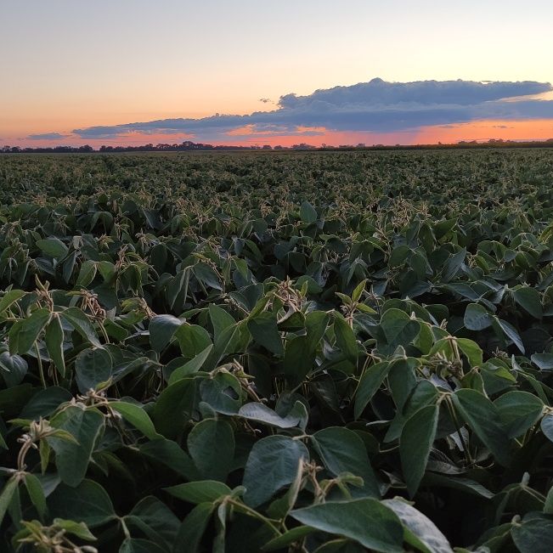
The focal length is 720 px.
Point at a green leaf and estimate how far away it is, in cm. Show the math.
Position in the image: (417, 445)
Edge pixels: (407, 492), (426, 406)
Size in pixels = sqrt((426 - 407)^2 + (492 - 406)^2) = 88 px
True size ≈ 9.7 cm
Depth = focal length * true size / size in pixels = 720 * 9.7 / 88 = 79.4 cm
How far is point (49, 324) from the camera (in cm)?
96.4
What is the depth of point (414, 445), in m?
0.786
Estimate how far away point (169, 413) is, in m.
0.875
